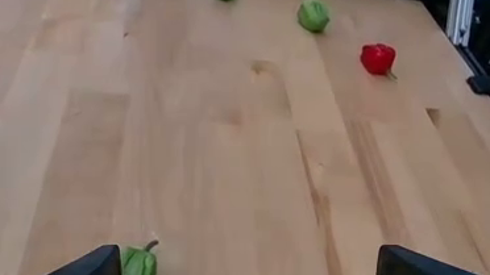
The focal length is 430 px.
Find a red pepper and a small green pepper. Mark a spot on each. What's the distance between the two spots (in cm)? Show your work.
Red pepper: pixel (380, 54), depth ≈ 43.1 cm
Small green pepper: pixel (311, 15), depth ≈ 46.4 cm
Difference in the image plane ≈ 8.2 cm
Depth difference = 46.4 - 43.1 = 3.3 cm
Total distance = sqrt(difference in the image plane^2 + depth difference^2) = sqrt(8.2^2 + 3.3^2) = 8.8 cm
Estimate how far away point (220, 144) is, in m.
0.333
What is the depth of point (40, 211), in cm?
26.7
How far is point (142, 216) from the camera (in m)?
0.277
